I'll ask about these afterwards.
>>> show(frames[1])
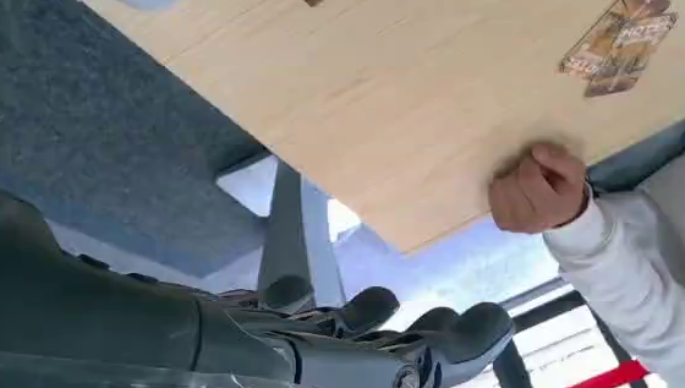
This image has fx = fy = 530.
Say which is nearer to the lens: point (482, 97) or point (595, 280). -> Point (482, 97).
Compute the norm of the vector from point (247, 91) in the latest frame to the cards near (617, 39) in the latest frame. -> 0.300 m.
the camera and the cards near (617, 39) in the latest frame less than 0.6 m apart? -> Yes.
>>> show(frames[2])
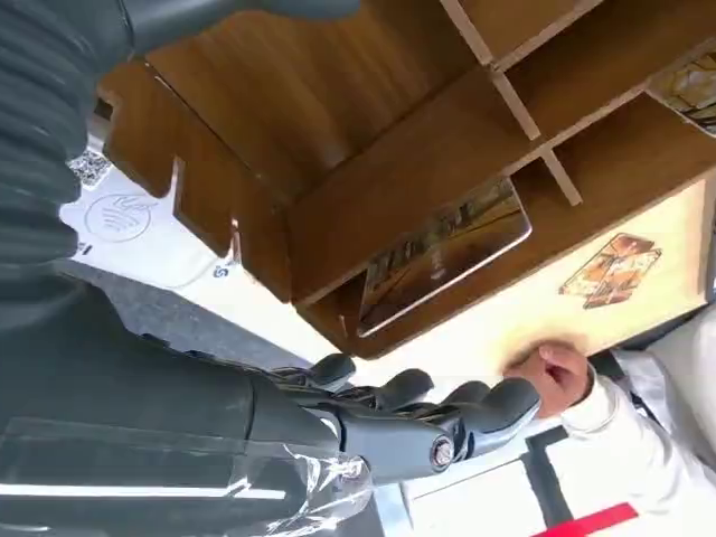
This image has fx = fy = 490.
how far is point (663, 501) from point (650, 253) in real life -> 0.450 m.
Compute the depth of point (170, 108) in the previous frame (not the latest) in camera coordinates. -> 1.373 m.
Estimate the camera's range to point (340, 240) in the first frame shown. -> 2.180 m.
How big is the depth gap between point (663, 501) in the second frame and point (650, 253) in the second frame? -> 0.225 m.
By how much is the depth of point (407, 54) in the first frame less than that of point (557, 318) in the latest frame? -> 0.118 m.
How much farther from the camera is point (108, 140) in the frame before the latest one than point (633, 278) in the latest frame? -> 0.955 m.
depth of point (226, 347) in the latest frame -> 1.849 m.
